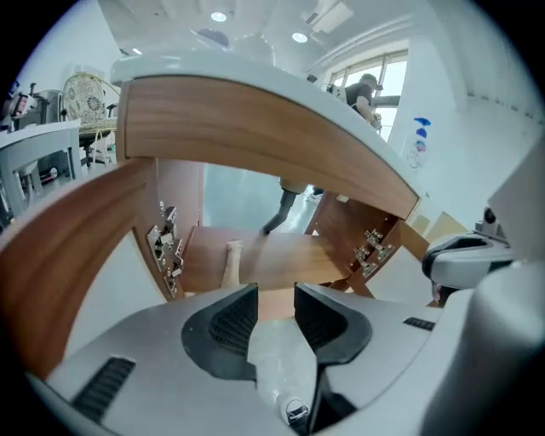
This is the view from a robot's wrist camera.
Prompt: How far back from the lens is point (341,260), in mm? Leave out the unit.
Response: 460

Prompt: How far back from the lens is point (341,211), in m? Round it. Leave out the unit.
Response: 0.51

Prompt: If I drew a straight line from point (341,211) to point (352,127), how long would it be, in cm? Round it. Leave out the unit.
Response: 45

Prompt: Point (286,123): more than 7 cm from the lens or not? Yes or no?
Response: yes

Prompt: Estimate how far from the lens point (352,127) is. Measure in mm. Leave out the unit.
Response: 110

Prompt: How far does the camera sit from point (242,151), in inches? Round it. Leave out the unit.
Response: 4

